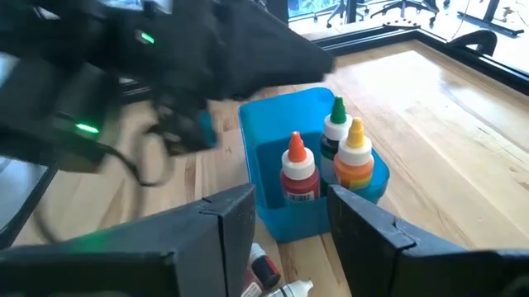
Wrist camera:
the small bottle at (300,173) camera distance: 8.7 in
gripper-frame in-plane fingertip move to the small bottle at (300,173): 0.6 in right, then 1.6 in down
